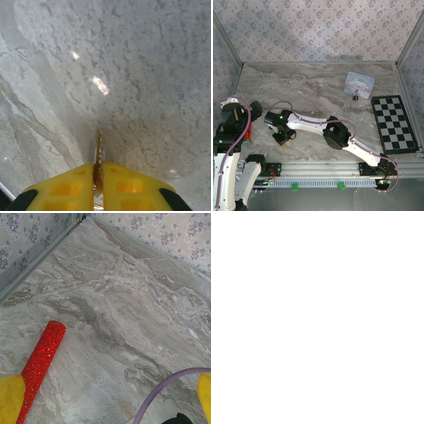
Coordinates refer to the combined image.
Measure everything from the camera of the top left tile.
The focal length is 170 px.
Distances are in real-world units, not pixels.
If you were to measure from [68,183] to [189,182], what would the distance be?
0.057 m

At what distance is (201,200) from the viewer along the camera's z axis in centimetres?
8.6

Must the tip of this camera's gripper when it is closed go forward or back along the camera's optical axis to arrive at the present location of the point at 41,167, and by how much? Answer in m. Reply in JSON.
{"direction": "forward", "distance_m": 0.020}

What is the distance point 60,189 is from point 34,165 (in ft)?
0.174

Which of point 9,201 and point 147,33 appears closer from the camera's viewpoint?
point 147,33

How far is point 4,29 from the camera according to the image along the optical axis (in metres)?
0.080

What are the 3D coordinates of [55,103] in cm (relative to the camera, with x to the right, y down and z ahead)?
(-2.6, -0.1, 8.8)

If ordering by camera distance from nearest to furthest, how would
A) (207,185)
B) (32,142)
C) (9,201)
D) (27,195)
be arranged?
(27,195) < (207,185) < (32,142) < (9,201)

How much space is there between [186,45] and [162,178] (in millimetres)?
64

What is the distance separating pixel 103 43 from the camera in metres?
0.070

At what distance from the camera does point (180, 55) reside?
0.209 ft

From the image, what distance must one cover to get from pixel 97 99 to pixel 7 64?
0.171ft

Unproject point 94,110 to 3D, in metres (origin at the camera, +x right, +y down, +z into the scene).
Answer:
(-0.005, 0.002, 0.083)

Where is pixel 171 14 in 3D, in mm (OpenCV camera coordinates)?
(22, -31, 60)

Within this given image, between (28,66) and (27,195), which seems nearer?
(27,195)

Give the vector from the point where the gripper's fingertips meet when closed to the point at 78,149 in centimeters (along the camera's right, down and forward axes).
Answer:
(-1.2, -1.1, 0.3)

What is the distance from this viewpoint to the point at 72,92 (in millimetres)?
83

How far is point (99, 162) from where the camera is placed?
0.295ft

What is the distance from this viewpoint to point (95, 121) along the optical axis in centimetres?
8.6

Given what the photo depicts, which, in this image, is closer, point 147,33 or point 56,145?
point 147,33

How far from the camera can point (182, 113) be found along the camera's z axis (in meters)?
0.072

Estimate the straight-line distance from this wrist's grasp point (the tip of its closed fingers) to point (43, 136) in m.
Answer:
0.038

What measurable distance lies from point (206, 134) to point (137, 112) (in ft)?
0.096

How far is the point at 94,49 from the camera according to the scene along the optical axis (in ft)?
0.236

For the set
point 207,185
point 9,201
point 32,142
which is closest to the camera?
point 207,185

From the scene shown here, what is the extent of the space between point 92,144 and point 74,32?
0.184 ft

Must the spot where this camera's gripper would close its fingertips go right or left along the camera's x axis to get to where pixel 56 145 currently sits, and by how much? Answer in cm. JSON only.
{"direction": "left", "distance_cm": 2.5}
